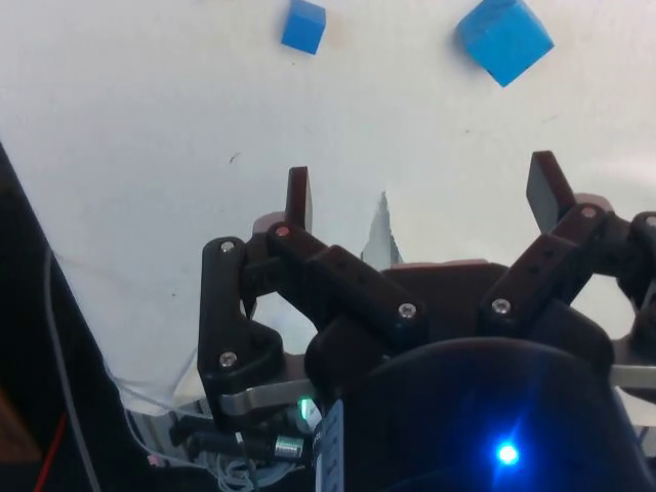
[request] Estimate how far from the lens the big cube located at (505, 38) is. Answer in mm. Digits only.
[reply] 477
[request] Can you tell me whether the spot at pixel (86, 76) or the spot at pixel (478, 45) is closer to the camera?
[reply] spot at pixel (478, 45)
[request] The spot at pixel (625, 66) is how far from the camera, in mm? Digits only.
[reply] 542
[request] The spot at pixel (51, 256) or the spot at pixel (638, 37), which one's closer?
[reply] spot at pixel (638, 37)
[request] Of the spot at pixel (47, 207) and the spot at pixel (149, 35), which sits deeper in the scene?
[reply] spot at pixel (47, 207)
